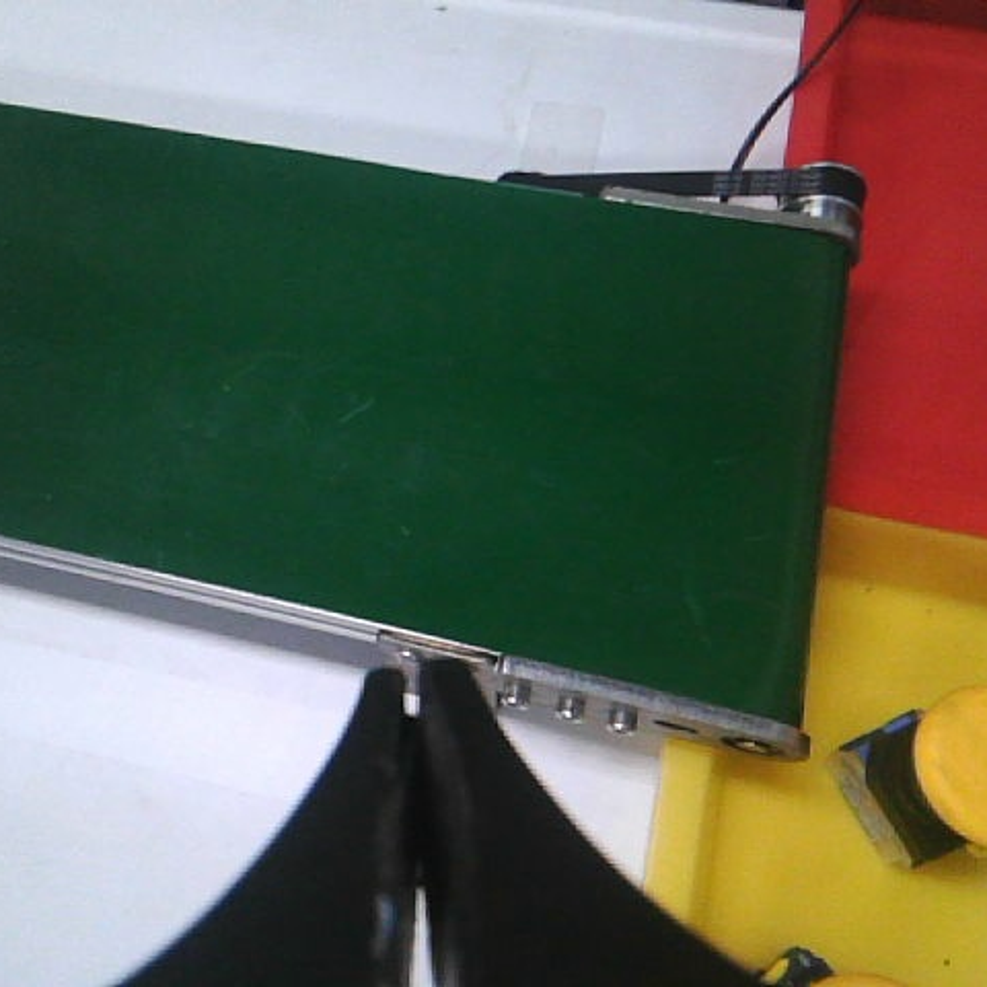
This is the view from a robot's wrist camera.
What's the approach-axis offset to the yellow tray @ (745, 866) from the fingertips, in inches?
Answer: 5.8 inches
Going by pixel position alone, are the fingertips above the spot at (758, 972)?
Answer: Yes
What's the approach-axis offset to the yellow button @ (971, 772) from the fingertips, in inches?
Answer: 4.1 inches
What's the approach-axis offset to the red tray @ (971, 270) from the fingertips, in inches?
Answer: 11.2 inches
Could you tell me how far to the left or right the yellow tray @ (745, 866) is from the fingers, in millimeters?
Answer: Right 97 millimeters
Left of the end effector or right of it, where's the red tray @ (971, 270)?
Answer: Right
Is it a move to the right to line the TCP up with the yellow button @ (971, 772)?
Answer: Yes
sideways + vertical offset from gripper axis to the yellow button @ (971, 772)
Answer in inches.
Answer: Right 5.1 inches, down 3.2 inches
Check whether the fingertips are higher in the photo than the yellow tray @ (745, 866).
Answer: Yes
